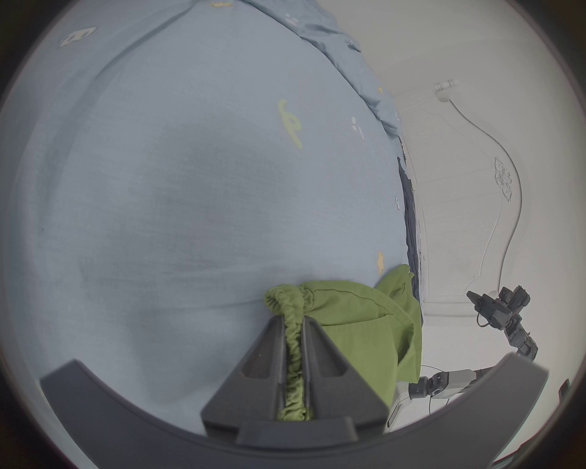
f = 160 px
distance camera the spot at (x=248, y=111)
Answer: 9.4 cm
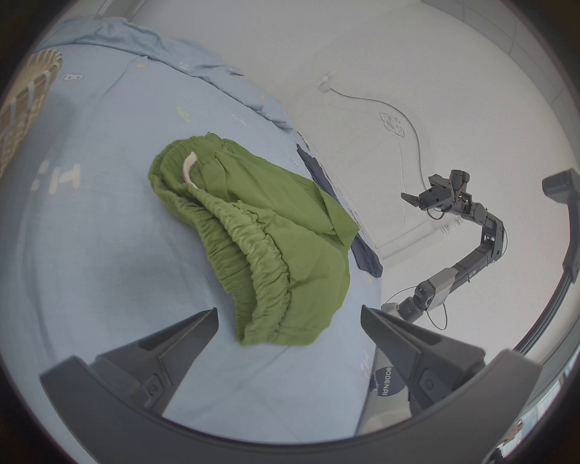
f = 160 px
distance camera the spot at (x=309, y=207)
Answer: 26.9 cm
